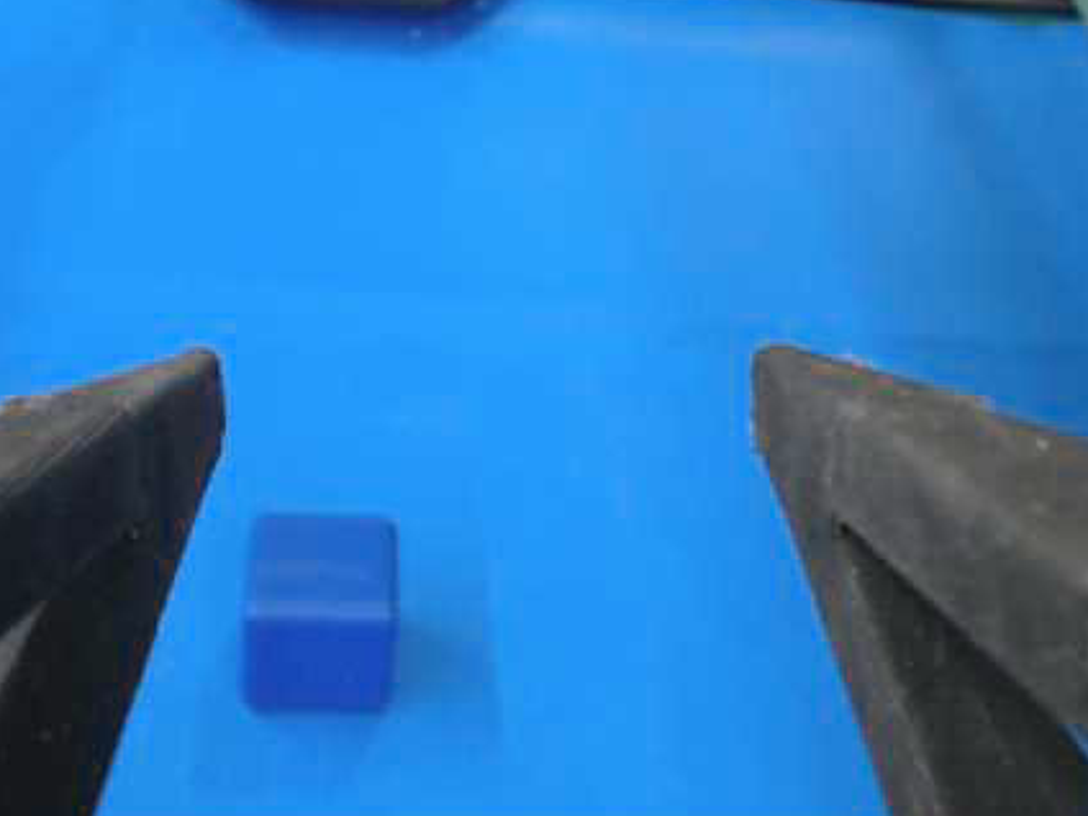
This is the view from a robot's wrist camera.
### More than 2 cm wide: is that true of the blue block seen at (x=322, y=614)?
yes

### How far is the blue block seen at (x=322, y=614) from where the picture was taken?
~41.1 cm

